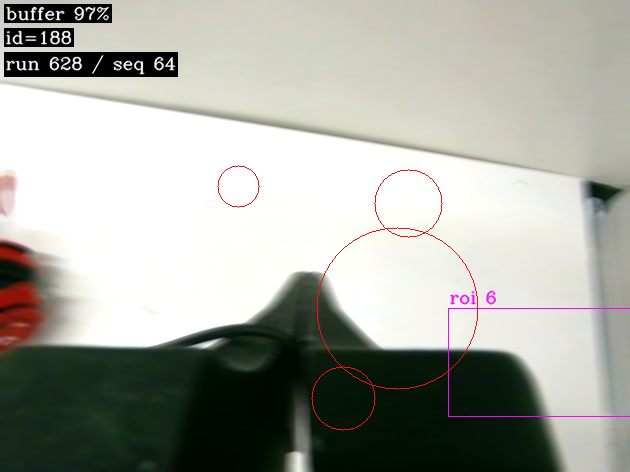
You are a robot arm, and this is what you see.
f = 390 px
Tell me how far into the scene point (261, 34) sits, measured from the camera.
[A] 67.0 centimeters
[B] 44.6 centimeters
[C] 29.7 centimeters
B

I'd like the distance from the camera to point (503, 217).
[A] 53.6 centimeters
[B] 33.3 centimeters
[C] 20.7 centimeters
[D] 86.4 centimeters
A

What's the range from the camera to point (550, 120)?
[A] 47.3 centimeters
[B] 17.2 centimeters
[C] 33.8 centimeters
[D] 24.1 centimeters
A

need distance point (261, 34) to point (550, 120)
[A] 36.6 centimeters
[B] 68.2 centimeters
A

